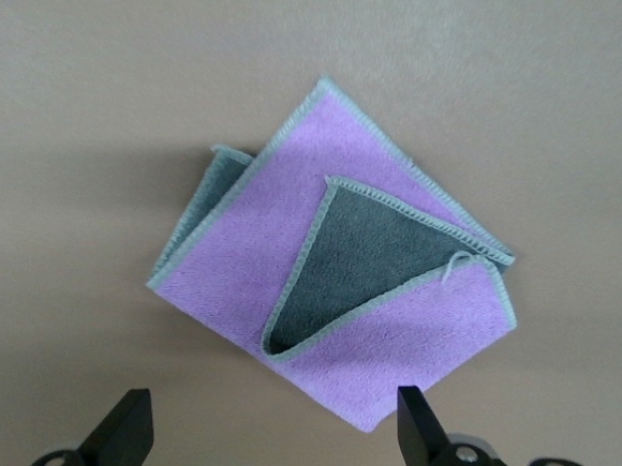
100 millimeters of clearance, enough for the towel at (316, 250)? (yes/no) -> no
i need the depth for the towel at (316, 250) -> 219 millimeters
